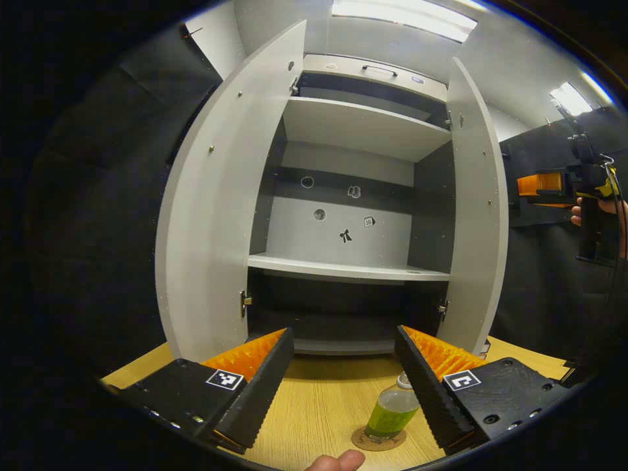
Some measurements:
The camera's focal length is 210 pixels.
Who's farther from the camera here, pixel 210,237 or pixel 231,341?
Looks like pixel 231,341.
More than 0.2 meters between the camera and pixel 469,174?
Yes.
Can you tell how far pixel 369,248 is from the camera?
0.684 meters.
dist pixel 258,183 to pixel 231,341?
About 0.323 meters apart.
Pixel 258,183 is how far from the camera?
About 0.391 meters.
